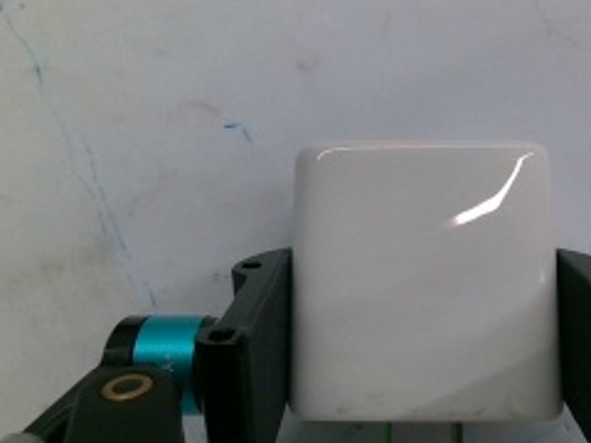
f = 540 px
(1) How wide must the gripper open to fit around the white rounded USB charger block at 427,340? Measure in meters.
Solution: 0.041 m
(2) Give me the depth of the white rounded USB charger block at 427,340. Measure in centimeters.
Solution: 8.1 cm or so.
